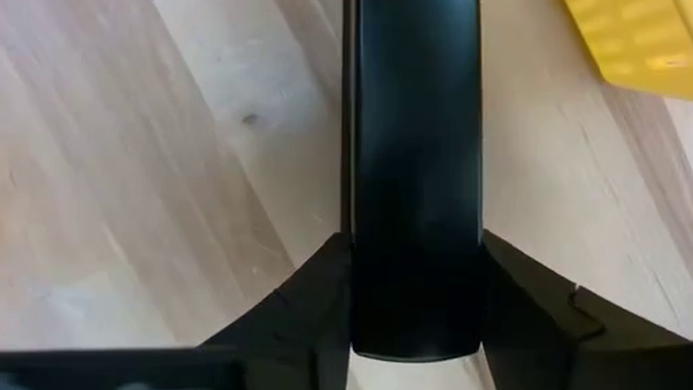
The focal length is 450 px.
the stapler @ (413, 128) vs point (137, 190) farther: Point (137, 190).
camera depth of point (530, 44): 133 mm.
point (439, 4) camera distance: 88 mm.
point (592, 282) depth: 143 mm.
